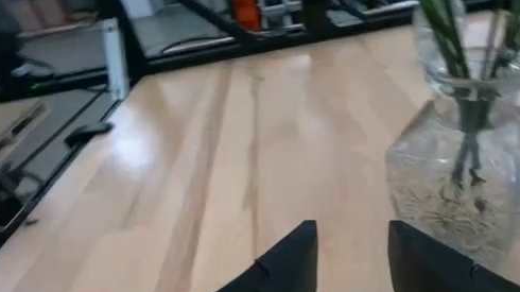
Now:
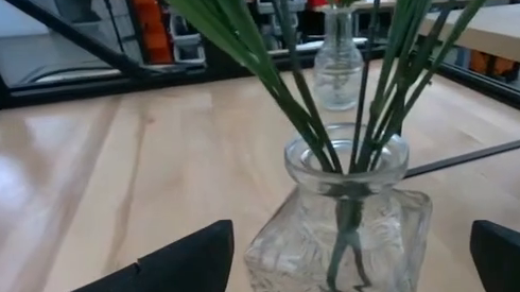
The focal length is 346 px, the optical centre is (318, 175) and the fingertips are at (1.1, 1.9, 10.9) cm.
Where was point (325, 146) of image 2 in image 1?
[457, 64]
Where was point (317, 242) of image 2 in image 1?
[449, 140]
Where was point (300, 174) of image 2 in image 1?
[437, 82]
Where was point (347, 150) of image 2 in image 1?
[478, 67]
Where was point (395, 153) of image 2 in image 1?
out of view
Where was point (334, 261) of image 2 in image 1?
[463, 156]
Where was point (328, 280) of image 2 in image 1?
[456, 173]
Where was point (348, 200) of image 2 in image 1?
[478, 101]
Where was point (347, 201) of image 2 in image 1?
[477, 102]
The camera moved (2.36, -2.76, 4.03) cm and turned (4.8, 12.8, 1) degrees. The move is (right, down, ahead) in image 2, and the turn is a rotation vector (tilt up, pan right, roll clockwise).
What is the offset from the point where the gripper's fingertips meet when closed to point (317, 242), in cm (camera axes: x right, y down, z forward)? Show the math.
In image 1: (449, 140)
Lens distortion: small
Without the rotation = (449, 140) rotated by (-4.8, -12.8, -1) degrees = (365, 169)
Disparity in y = 169 - 242 = -73 px
Pixels from centre = 169 - 175 = -6 px
Depth = (focal length * move down - pixels from centre * move ahead) / disparity = (346 * (-2.76) - (-6) * 4.03) / (-73) = (-954.96 - (-24.18)) / (-73) = -930.78 / (-73) = 12.8 cm
Right of the camera = (x - centre x) * depth / focal length = (317 - 318) * 12.8 / 346 = 0.0 cm
Down from the camera = (y - centre y) * depth / focal length = (242 - 175) * 12.8 / 346 = 2.5 cm
Offset = (right, down, depth) - fingertips = (0.0, 2.5, 12.8) - (1.1, 1.9, 10.9) = (-1.1, 0.6, 1.9) cm
If I closed now, would that point be between the fingertips? no
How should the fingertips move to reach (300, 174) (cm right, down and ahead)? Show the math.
In image 1: (437, 82)
Lens distortion: small
Without the rotation = (437, 82) rotated by (-4.8, -12.8, -1) degrees = (353, 115)
Disparity in y = 115 - 174 = -59 px
Pixels from centre = 115 - 175 = -60 px
Depth = (focal length * move down - pixels from centre * move ahead) / disparity = (346 * (-2.76) - (-60) * 4.03) / (-59) = (-954.96 - (-241.8)) / (-59) = -713.16 / (-59) = 12.1 cm
Right of the camera = (x - centre x) * depth / focal length = (300 - 318) * 12.1 / 346 = -0.6 cm
Down from the camera = (y - centre y) * depth / focal length = (174 - 175) * 12.1 / 346 = 0.0 cm
Offset = (right, down, depth) - fingertips = (-0.6, 0.0, 12.1) - (1.1, 1.9, 10.9) = (-1.7, -1.9, 1.2) cm
If I closed now, would that point be between the fingertips? no
